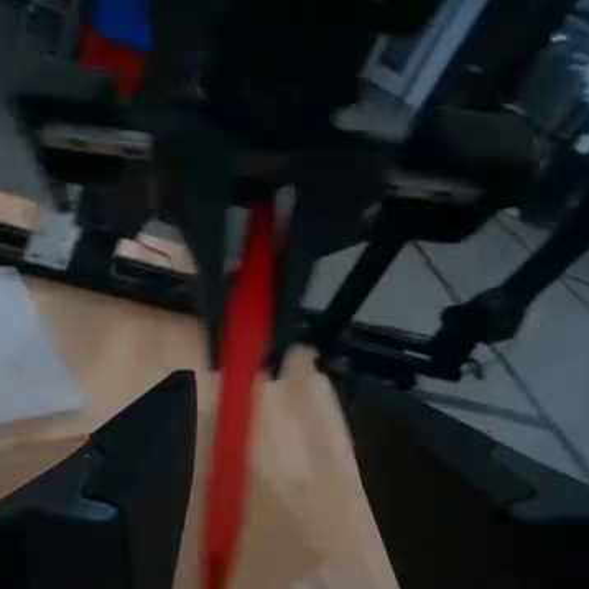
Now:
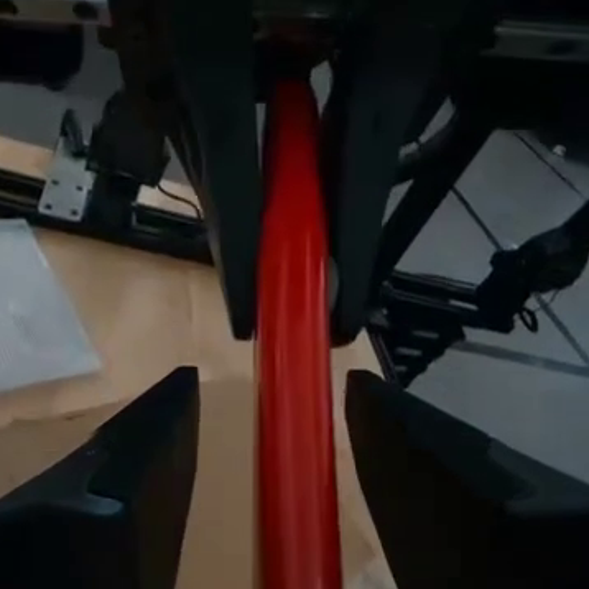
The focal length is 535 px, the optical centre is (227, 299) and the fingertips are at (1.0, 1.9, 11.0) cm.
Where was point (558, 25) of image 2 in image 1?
[439, 181]
